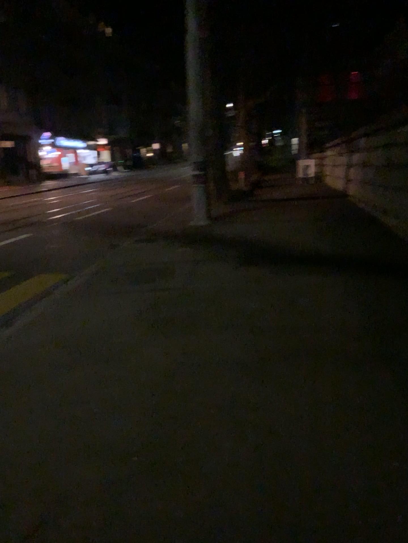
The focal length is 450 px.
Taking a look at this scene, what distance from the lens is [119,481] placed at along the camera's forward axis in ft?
7.62

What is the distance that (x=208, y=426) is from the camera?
277 centimetres

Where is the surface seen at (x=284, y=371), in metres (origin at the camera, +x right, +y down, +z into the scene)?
(0.61, 0.80, 3.40)

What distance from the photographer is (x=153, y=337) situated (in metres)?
4.31

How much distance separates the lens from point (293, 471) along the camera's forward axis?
2.31 meters

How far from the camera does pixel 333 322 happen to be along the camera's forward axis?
14.1 ft

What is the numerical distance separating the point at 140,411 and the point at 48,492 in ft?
2.73

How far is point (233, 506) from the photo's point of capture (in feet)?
6.86

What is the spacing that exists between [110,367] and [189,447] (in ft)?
4.53

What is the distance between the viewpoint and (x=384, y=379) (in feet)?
10.4

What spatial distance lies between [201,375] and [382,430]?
1.35 meters

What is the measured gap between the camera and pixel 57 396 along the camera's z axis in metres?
3.32

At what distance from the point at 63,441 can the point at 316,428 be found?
1515 millimetres

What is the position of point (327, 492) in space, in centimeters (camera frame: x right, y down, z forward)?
(59, 108, 215)

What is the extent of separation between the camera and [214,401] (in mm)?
3062

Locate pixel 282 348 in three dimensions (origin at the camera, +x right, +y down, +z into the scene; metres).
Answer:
(0.67, 0.70, 3.82)
